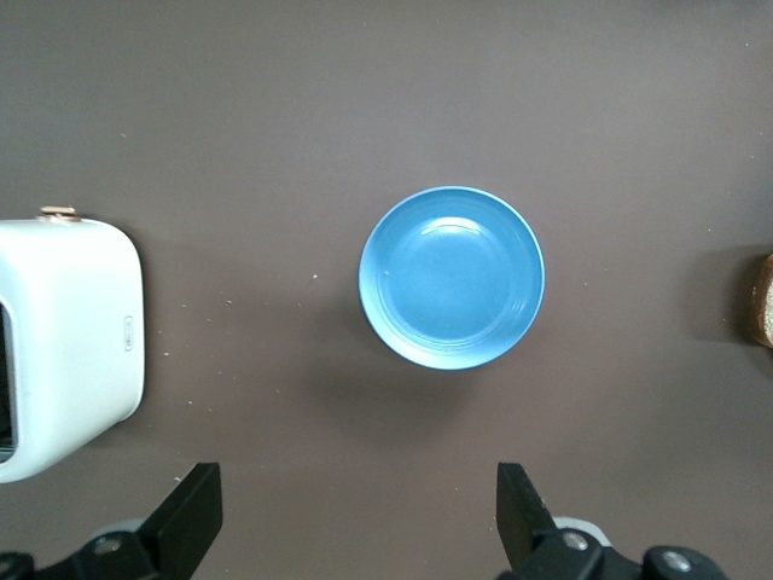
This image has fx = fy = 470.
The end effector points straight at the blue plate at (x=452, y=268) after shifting 8 cm to the right and 6 cm up.
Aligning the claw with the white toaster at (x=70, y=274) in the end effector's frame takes 27 cm to the left and 6 cm up.
